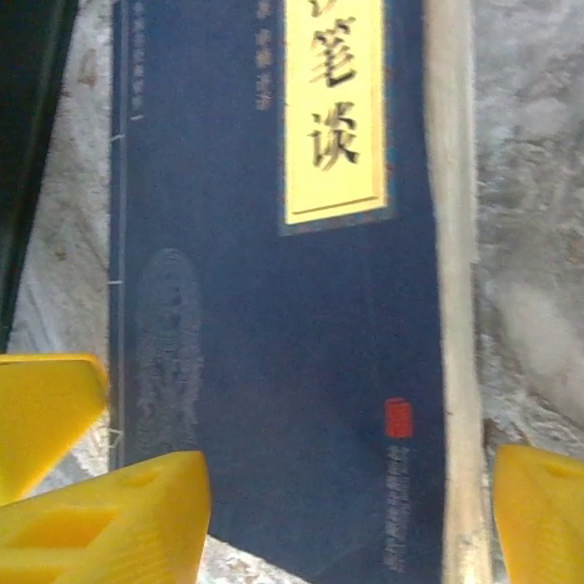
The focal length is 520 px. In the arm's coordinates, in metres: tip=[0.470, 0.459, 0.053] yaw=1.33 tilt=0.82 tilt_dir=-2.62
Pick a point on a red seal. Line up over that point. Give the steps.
Red seal: pixel (398, 419)
Going straight down, the gripper lands at: (385, 461)
Offset right in the image ≈ 0.004 m
Offset up in the image ≈ 0.008 m
Image right, in the arm's axes = (cos(yaw), sin(yaw)) = (cos(1.33), sin(1.33)) = (0.238, 0.971)
Image up, in the arm's axes = (-sin(yaw), cos(yaw)) = (-0.971, 0.238)
Move = offset right * image right + offset up * image up = 0.004 * (0.238, 0.971) + 0.008 * (-0.971, 0.238) = (-0.007, 0.006) m
New position = tip + move = (0.470, 0.459) + (-0.007, 0.006) = (0.463, 0.465) m
Length of the move = sqrt((-0.007)^2 + 0.006^2) = 0.009 m
Lined up before moving (within 0.02 m)? 0.009 < 0.02, so yes
